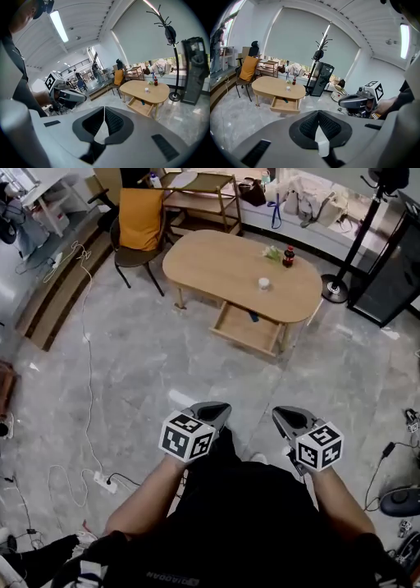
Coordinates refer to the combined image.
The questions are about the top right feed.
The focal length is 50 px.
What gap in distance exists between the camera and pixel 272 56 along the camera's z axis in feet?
4.416

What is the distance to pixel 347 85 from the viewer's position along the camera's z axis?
226.5 centimetres

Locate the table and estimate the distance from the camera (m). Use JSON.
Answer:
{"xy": [272, 87], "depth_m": 0.712}

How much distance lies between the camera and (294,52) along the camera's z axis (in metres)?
1.467

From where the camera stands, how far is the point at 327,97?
6.232 feet

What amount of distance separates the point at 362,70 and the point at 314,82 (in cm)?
262.3

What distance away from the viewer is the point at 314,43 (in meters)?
1.428

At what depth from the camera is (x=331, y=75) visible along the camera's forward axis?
216.6cm

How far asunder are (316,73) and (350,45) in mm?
1913

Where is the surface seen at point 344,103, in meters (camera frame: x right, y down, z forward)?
(0.105, 0.069, 0.161)

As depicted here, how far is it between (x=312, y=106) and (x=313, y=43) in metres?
1.902

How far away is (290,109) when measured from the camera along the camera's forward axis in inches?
23.59

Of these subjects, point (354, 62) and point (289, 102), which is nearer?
point (289, 102)

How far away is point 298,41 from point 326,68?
48.81 inches

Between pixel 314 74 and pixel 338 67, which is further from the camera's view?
pixel 338 67

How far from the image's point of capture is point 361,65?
1908 millimetres

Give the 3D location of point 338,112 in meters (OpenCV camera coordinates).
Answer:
(0.701, 0.867, 1.358)

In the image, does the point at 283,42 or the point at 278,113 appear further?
the point at 283,42
